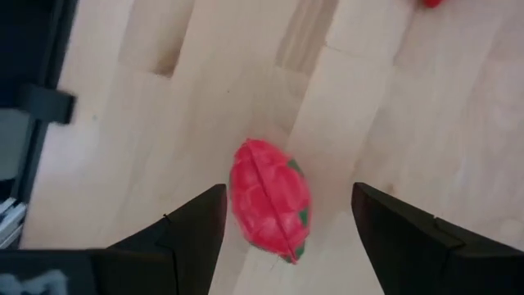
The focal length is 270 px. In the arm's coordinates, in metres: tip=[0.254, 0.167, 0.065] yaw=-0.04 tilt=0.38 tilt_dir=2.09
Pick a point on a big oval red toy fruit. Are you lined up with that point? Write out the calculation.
Big oval red toy fruit: at (268, 185)
Going straight down, the gripper lands at: (296, 179)
Offset right in the picture ~ -0.015 m
Offset up in the picture ~ -0.004 m
Picture right, in the arm's axes = (cos(yaw), sin(yaw)) = (cos(-0.04), sin(-0.04)) = (0.999, -0.040)
Picture up, in the arm's axes = (-sin(yaw), cos(yaw)) = (0.040, 0.999)
Move = offset right * picture right + offset up * picture up = -0.015 * (0.999, -0.040) + (-0.004) * (0.040, 0.999) = (-0.015, -0.003) m
Goal = tip + move = (0.254, 0.167) + (-0.015, -0.003) = (0.239, 0.164) m
Distance to move = sqrt((-0.015)**2 + (-0.003)**2) = 0.015 m
Lined up (within 0.02 m)? 0.015 < 0.02, so yes
